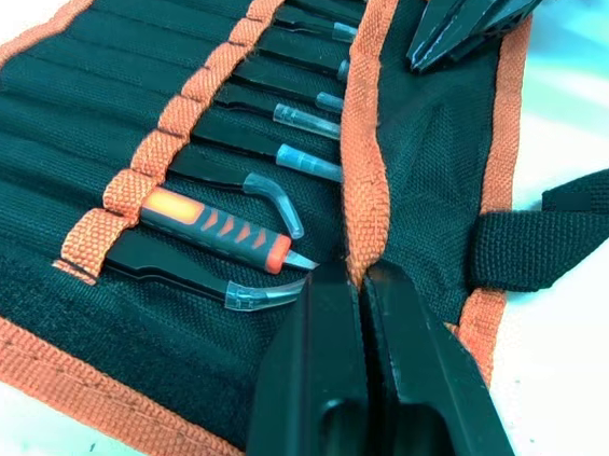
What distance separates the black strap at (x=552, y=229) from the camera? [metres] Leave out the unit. 0.104
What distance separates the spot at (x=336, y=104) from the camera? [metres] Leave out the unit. 0.132
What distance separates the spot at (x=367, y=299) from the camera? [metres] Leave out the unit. 0.077
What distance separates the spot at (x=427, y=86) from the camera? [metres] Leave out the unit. 0.139
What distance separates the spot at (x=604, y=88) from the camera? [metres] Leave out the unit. 0.153
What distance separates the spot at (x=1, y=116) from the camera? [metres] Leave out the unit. 0.120
